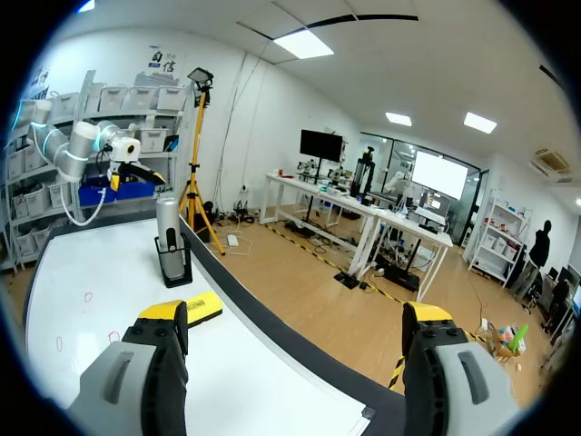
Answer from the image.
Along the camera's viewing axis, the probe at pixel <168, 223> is 32.9 cm out.
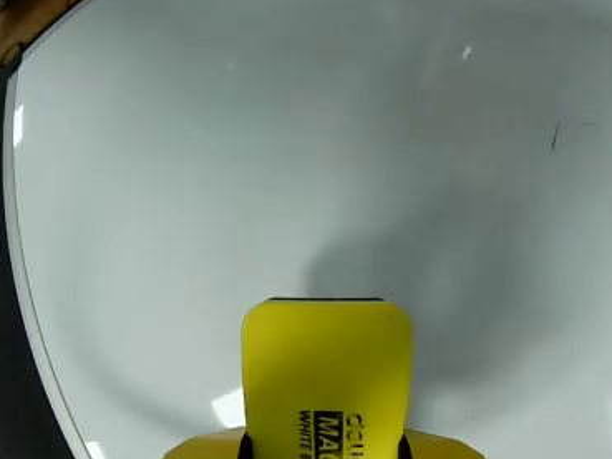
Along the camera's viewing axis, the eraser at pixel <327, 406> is 8.6 cm out.
